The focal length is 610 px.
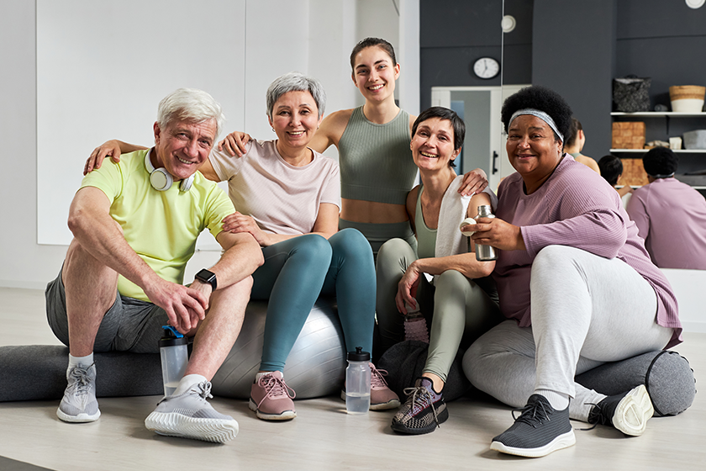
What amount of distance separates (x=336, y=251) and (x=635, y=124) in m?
3.30

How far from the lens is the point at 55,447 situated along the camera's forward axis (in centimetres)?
151

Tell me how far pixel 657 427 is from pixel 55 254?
16.6 ft

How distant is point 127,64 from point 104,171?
426cm

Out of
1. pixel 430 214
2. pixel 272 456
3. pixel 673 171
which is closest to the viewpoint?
pixel 272 456

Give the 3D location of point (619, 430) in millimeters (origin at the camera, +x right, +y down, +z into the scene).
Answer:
(742, 541, 1684)

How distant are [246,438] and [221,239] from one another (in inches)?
23.9

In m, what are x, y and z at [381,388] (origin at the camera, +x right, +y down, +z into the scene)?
(0.09, 0.49, 1.94)

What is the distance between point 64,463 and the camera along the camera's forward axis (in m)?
1.40

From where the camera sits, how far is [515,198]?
2.07 meters

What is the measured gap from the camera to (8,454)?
1.46 m

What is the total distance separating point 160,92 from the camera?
5.66 metres

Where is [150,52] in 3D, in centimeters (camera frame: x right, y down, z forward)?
(-186, -168, 558)

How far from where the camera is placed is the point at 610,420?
1.72 meters

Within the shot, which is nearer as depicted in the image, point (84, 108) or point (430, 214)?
point (430, 214)

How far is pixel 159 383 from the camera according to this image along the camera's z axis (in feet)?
6.59

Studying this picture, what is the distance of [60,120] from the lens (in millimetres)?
5375

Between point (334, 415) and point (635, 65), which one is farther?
point (635, 65)

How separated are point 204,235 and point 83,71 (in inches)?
74.0

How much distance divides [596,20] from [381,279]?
135 inches

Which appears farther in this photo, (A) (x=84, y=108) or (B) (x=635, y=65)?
(A) (x=84, y=108)

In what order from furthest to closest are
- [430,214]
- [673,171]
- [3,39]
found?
[3,39]
[673,171]
[430,214]

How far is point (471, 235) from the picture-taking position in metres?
1.76
